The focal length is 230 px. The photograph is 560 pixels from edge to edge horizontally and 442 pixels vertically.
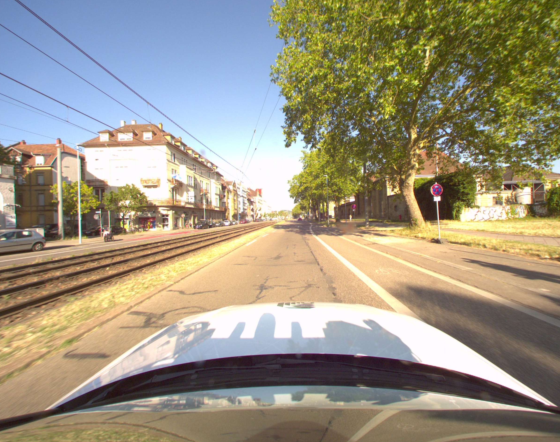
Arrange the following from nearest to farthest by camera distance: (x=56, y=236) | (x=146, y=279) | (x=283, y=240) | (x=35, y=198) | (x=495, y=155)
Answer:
(x=146, y=279)
(x=283, y=240)
(x=495, y=155)
(x=56, y=236)
(x=35, y=198)

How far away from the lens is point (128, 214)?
41.9 meters

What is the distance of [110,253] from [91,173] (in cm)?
4005

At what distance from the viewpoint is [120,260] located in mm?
9551

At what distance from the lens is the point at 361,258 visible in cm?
831

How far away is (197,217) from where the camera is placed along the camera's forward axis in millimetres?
53638

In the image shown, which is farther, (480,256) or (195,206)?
(195,206)

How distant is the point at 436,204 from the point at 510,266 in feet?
79.5

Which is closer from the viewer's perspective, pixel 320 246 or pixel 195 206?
pixel 320 246

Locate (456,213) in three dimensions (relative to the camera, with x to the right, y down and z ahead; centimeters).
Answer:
(1937, -86, 2372)

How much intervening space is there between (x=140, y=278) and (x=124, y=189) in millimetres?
34126

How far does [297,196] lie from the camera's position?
76.7m

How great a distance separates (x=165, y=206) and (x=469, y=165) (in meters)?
43.9

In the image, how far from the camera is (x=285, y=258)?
27.7 ft

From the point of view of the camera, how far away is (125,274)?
6.90 meters

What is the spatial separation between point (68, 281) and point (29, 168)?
177ft

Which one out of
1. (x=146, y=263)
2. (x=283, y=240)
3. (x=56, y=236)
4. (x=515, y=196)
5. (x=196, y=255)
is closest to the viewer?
(x=146, y=263)

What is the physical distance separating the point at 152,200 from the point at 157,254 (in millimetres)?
34904

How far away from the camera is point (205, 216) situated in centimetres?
5935

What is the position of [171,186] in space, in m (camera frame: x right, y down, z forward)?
(-19.78, -6.25, 42.64)

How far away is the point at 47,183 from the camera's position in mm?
42602

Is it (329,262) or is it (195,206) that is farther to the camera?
(195,206)

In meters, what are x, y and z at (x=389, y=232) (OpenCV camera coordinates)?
(8.43, 0.89, 16.91)
